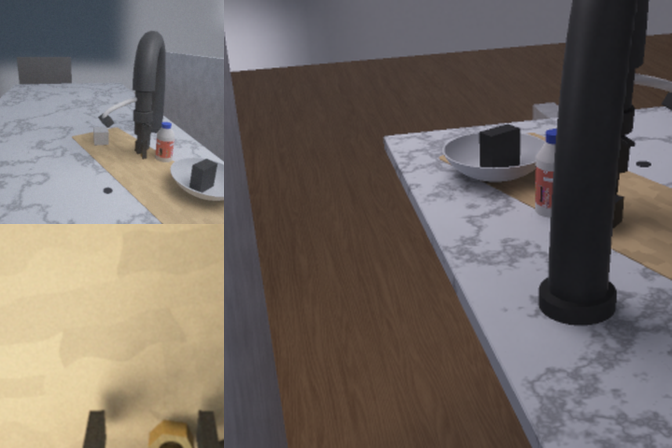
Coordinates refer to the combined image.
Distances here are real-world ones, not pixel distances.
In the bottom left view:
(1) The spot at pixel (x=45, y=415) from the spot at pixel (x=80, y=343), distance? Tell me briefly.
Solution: The distance is about 3.9 centimeters.
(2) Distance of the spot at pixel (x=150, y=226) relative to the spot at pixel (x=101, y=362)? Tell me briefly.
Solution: It's about 5.3 centimeters.
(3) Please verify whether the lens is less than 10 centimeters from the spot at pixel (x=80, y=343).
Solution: No.
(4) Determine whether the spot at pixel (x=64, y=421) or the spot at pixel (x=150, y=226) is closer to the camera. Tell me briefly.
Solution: the spot at pixel (x=150, y=226)
